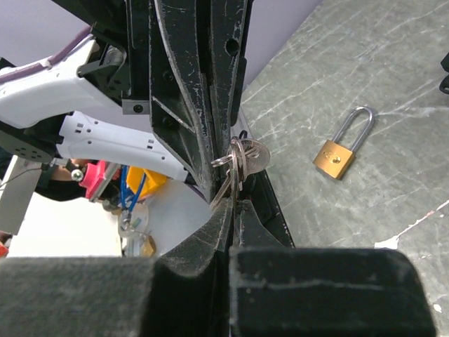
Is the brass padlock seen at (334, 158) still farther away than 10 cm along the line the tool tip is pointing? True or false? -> True
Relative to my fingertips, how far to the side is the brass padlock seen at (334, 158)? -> 13.2 cm to the right
